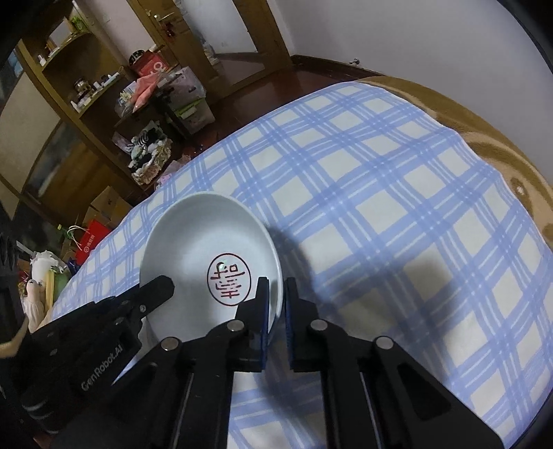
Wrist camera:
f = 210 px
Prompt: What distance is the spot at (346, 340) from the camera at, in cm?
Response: Around 6.7 cm.

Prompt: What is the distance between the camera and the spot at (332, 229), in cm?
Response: Estimated at 15.2 cm.

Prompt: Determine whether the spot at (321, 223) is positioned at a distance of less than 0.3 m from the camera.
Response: Yep

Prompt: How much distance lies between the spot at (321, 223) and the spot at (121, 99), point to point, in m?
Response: Approximately 1.266 m.

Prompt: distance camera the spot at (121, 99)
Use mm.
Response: About 758 mm.

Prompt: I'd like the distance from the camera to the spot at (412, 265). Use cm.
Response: About 11.8 cm.

